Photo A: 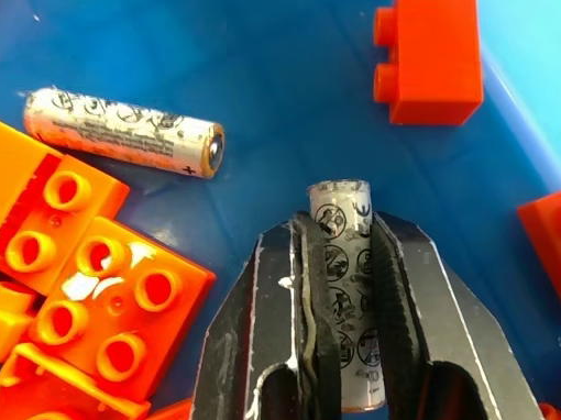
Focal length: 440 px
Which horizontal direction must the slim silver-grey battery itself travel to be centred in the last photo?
right
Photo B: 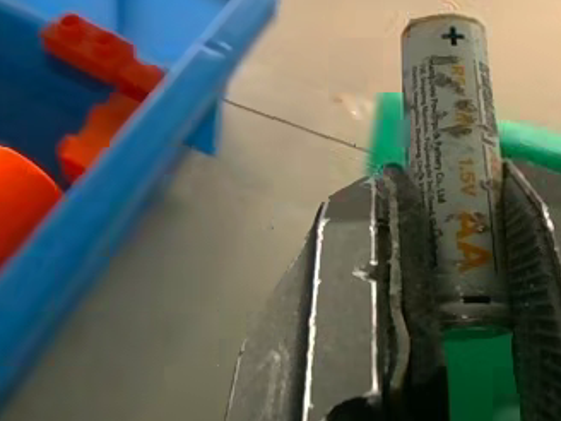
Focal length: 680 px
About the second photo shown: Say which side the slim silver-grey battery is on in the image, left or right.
right
